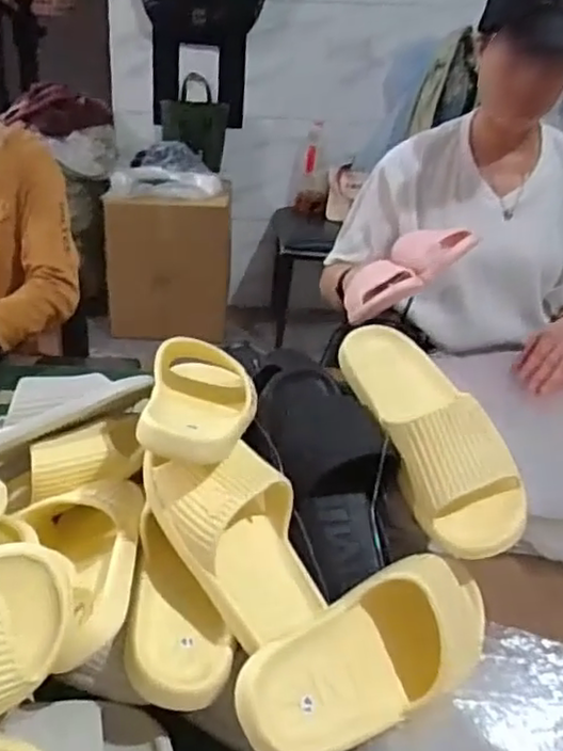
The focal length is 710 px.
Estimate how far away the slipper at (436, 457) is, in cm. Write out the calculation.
Opposite edges: (380, 325), (497, 555)
Physical size across the line of sight ≈ 24.6 cm
Apparent size = √((497 − 380)² + (555 − 325)²) = 258 px
Distance from the camera = focal length × physical size / apparent size = 710 × 24.6 / 258 = 67.7 cm
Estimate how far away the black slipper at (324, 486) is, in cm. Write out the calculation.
Opposite edges: (273, 351), (374, 574)
Physical size across the line of sight ≈ 23.0 cm
Apparent size = √((374 − 273)² + (574 − 351)²) = 245 px
Distance from the camera = focal length × physical size / apparent size = 710 × 23.0 / 245 = 66.7 cm
